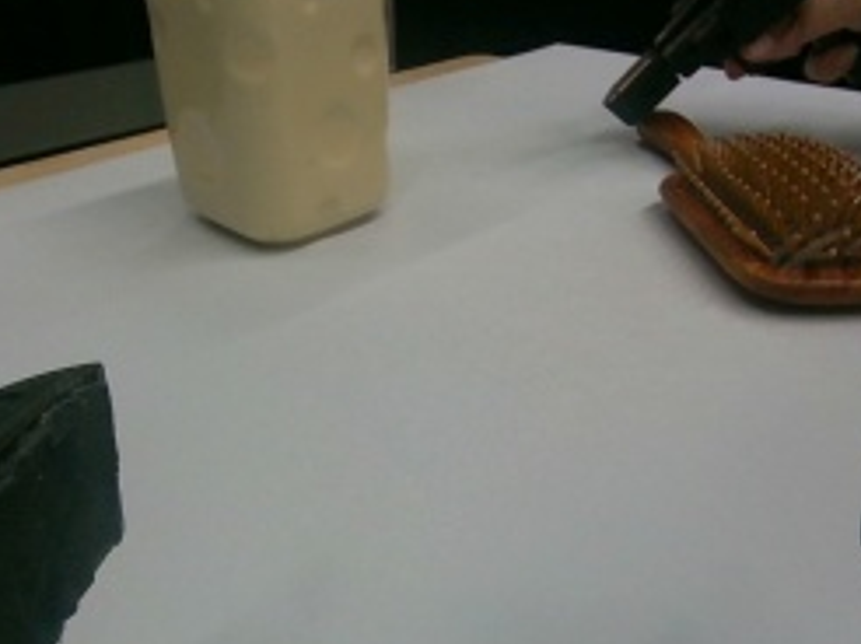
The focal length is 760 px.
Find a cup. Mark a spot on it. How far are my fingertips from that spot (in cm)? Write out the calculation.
Where the fingertips would meet: at (484, 418), depth: about 11.4 cm
Cup: at (267, 19), depth: about 28.9 cm
Forward = object depth - fingertip depth = 28.9 - 11.4 = 17.5 cm
Right of the fingertips: about -6.8 cm
Down from the fingertips: about -14.1 cm
Total distance = sqrt(forward^2 + right^2 + down^2) = sqrt(17.5^2 + (-6.8)^2 + (-14.1)^2) = 23.5 cm
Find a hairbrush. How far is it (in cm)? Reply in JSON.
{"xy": [810, 229], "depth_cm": 29.5}
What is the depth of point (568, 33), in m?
1.441
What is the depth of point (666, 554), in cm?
19.4
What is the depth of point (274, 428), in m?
0.239
